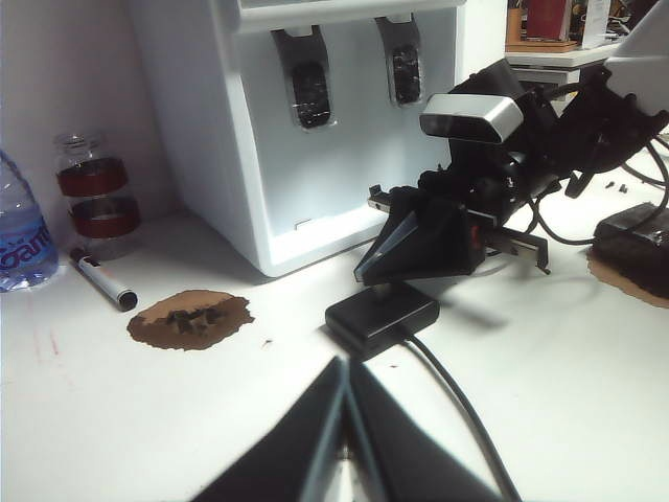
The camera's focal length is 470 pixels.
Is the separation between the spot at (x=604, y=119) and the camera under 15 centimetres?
No

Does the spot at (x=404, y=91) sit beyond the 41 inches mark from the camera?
No

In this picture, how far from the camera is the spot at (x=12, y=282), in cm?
47.0 centimetres

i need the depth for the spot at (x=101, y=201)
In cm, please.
51.9 centimetres

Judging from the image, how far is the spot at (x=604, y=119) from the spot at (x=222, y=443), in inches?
13.3 inches

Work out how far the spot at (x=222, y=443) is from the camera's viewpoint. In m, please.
0.292 metres

